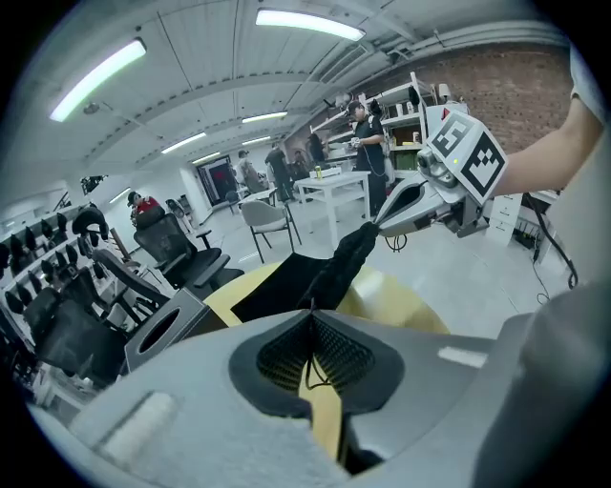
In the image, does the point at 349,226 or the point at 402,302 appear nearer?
the point at 402,302

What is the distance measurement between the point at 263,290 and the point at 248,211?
1.138m

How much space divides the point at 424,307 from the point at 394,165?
2.714 m

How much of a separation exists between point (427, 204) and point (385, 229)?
6.7 centimetres

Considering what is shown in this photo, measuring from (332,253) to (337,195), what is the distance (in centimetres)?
64.7

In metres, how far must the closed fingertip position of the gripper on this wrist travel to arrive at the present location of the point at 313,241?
1.812

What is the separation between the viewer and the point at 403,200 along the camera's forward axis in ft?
0.637

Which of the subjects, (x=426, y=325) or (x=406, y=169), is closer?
(x=426, y=325)

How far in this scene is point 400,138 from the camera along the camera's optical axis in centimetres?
200.7

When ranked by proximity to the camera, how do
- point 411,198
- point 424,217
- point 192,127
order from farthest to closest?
point 192,127 → point 411,198 → point 424,217

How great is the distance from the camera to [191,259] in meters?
1.270

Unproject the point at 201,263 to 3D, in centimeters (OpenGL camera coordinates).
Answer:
(-96.7, -21.9, -113.9)

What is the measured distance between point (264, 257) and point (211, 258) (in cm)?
73.6

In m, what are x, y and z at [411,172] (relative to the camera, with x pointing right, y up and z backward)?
(1.579, 1.015, -1.791)

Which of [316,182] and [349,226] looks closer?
[316,182]

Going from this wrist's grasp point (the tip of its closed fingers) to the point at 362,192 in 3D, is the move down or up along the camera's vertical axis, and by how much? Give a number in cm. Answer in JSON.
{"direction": "up", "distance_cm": 58.4}

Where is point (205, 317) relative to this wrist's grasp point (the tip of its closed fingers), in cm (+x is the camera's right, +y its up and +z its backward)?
(-18.3, -8.2, -9.0)

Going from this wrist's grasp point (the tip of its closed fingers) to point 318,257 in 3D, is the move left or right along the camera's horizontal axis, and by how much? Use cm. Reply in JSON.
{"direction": "right", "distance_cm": 11.3}

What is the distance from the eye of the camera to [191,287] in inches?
33.84

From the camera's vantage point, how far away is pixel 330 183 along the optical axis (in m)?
1.259

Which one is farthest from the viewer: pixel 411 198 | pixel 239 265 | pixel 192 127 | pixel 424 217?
pixel 192 127

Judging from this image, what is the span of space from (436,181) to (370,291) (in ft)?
0.792

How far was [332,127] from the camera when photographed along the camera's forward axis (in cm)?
308.2

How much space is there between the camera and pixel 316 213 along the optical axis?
2800mm

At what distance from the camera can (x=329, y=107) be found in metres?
2.519

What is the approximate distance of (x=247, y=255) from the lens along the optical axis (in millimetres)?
2000

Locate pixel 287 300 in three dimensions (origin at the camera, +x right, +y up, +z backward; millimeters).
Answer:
(-46, -142, -317)
